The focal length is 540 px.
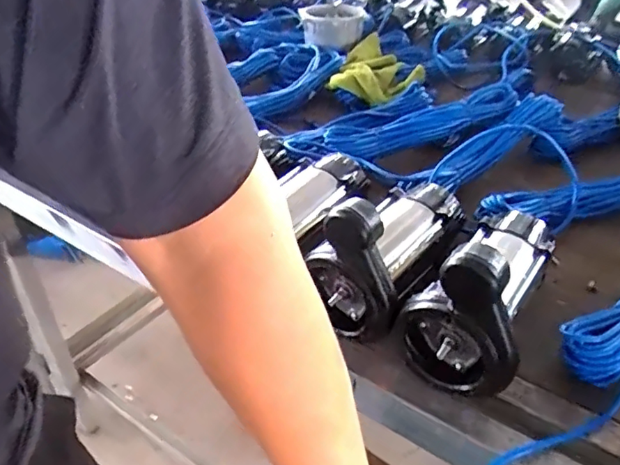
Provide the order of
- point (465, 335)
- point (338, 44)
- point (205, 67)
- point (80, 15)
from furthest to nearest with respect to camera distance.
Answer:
1. point (338, 44)
2. point (465, 335)
3. point (205, 67)
4. point (80, 15)

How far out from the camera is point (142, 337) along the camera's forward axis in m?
1.720

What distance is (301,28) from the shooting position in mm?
1367

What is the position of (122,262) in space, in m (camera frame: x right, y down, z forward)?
(-0.274, 0.044, 0.783)

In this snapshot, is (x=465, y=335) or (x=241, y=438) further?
(x=241, y=438)

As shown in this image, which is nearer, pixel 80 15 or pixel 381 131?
pixel 80 15

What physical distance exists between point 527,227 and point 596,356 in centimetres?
16.7

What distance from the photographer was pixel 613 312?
59.8 centimetres

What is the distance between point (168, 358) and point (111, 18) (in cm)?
160.7

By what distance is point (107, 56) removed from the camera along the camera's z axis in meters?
0.209

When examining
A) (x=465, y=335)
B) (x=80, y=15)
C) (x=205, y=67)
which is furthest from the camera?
(x=465, y=335)

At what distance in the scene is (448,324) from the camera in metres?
0.544

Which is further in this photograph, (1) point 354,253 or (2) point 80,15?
(1) point 354,253

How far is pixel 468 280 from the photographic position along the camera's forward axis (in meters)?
0.482

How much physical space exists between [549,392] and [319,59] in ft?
2.961

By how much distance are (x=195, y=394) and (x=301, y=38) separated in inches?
42.32

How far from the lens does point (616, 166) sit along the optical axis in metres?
1.043

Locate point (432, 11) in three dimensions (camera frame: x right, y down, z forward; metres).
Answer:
(0.339, -0.610, 1.482)

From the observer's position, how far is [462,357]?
549 mm

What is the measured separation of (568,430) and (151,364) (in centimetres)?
139.2

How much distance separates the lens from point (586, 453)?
1.685 feet

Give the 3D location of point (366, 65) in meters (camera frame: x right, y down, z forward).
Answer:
(0.122, -0.366, 1.173)

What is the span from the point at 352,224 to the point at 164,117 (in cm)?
33.6
